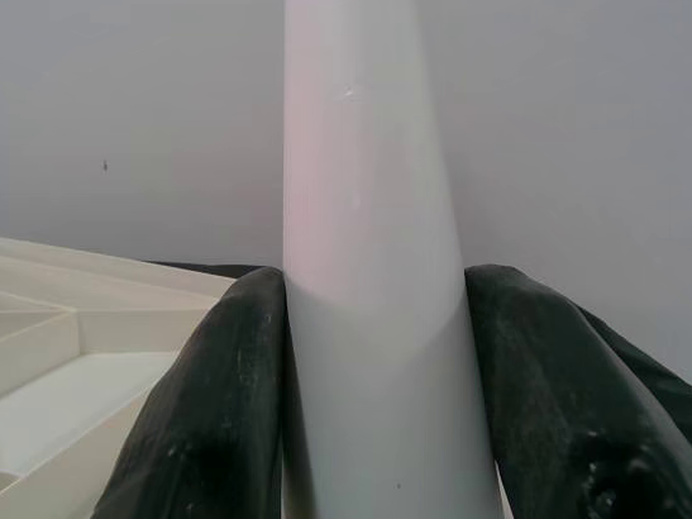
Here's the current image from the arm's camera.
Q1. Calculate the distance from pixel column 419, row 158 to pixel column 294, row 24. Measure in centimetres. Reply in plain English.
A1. It comes to 3.8 centimetres.

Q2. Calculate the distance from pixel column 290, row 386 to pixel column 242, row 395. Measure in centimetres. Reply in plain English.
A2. It comes to 2.0 centimetres.

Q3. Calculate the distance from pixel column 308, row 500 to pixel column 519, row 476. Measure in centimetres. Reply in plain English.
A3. It comes to 3.0 centimetres.

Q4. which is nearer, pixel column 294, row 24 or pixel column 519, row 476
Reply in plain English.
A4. It looks like pixel column 519, row 476 is nearer.

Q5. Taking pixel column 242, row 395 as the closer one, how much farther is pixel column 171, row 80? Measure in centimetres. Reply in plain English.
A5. Looks like 50.8 centimetres.

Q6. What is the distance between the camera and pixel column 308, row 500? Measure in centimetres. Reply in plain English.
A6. The camera is 7.6 centimetres from pixel column 308, row 500.

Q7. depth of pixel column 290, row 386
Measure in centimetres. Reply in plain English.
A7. It's 8.1 centimetres away.

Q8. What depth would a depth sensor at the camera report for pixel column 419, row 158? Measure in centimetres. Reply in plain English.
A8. Close to 8.7 centimetres.

